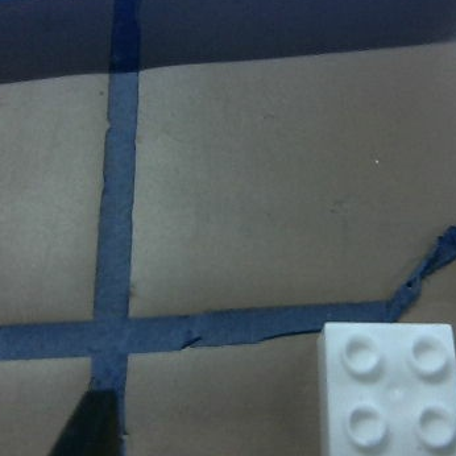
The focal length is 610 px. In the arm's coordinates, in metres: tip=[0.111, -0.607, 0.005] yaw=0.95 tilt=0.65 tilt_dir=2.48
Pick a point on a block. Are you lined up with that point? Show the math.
Block: at (392, 411)
Where the gripper would land if it went straight down: (299, 405)
Gap right in the picture ≈ 0.021 m
Gap up in the picture ≈ -0.005 m
Picture right, in the arm's axes = (cos(yaw), sin(yaw)) = (cos(0.95), sin(0.95)) = (0.582, 0.813)
Picture up, in the arm's axes = (-sin(yaw), cos(yaw)) = (-0.813, 0.582)
Move = gap right · picture right + gap up · picture up = 0.021 · (0.582, 0.813) + (-0.005) · (-0.813, 0.582) = (0.016, 0.014) m
New position = tip + move = (0.111, -0.607) + (0.016, 0.014) = (0.127, -0.593) m
Length of the move = √(0.016² + 0.014²) = 0.021 m
Lined up (within 0.02 m)? 0.021 ≥ 0.02, so no
